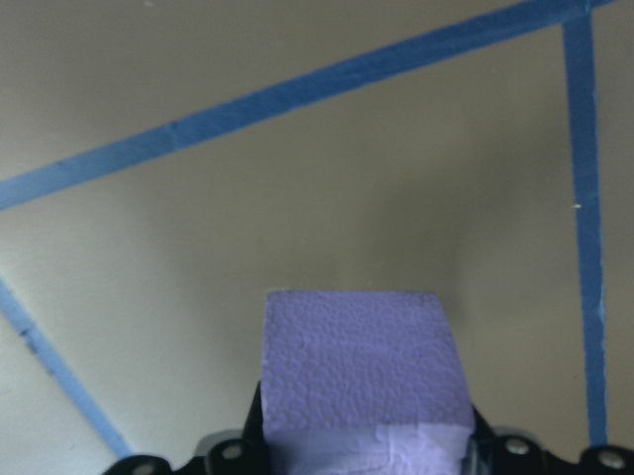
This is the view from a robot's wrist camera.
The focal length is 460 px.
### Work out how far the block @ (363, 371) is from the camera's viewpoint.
roughly 5.4 in

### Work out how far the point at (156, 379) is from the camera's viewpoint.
roughly 8.5 in

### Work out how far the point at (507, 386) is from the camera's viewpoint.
roughly 8.9 in

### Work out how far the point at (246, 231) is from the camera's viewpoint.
roughly 7.2 in

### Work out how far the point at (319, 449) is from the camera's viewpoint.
roughly 4.9 in

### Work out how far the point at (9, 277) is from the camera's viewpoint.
roughly 7.4 in

